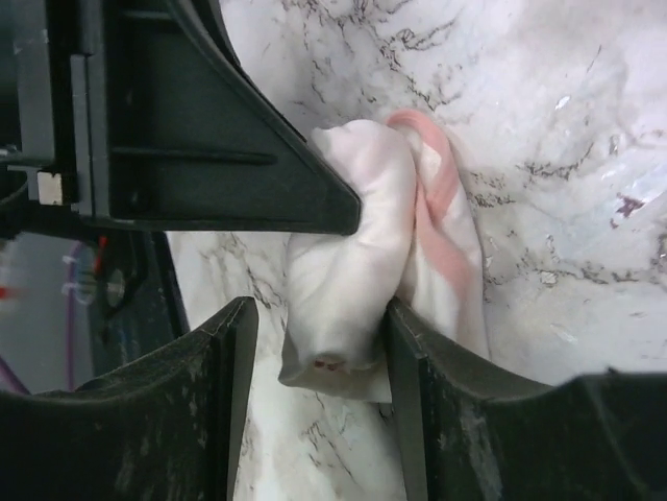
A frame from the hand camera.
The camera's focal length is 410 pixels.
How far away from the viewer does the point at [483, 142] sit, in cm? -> 14.2 cm
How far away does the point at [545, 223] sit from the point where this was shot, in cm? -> 12.4 cm
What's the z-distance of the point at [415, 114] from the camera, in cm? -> 15.5 cm
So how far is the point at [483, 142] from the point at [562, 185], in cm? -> 3.2 cm
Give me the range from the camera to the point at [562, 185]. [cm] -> 12.2 cm
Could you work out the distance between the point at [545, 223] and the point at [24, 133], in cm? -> 15.5 cm
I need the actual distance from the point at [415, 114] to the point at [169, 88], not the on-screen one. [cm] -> 8.7 cm
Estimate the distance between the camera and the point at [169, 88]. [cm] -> 12.3 cm
